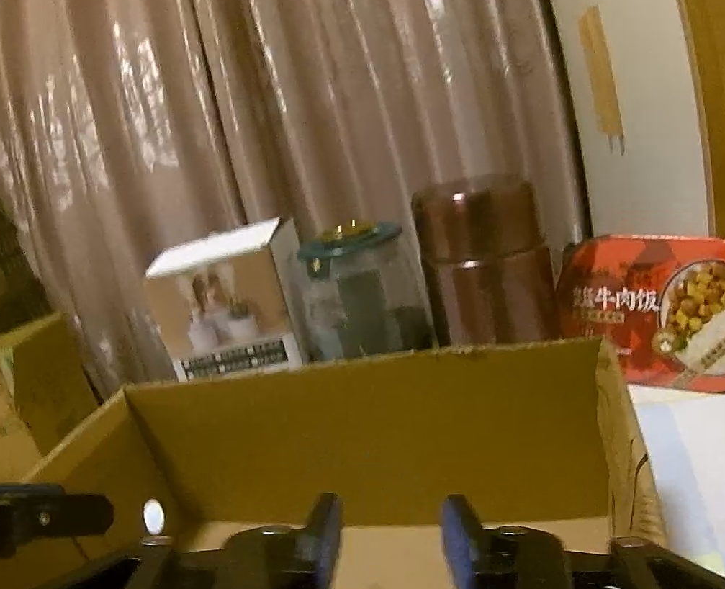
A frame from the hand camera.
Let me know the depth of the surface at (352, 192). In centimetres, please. 144.0 centimetres.
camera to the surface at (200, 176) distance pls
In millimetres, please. 1479 millimetres.
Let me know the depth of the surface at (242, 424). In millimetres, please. 347 millimetres.
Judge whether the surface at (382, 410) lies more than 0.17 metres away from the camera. Yes.
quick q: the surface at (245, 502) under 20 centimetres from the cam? No.
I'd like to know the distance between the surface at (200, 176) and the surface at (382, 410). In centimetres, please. 132.6 centimetres.
